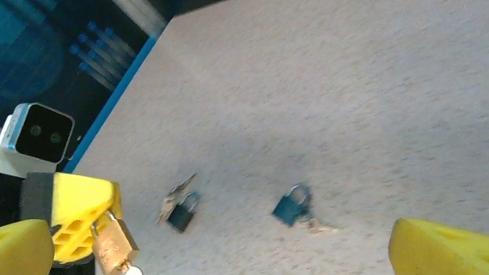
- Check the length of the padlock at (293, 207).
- 0.043 m
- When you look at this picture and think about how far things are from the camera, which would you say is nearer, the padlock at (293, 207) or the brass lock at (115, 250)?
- The brass lock
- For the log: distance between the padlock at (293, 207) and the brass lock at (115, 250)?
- 0.189 m
